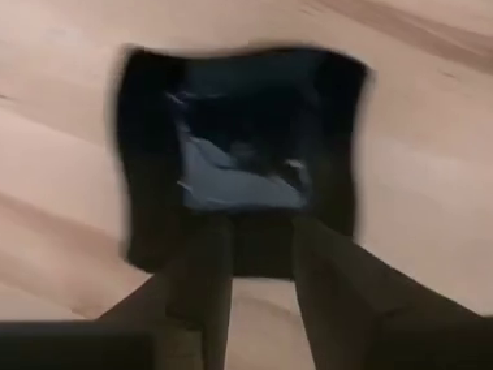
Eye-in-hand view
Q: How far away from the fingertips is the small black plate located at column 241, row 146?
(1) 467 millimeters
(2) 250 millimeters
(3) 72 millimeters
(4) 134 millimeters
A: 3
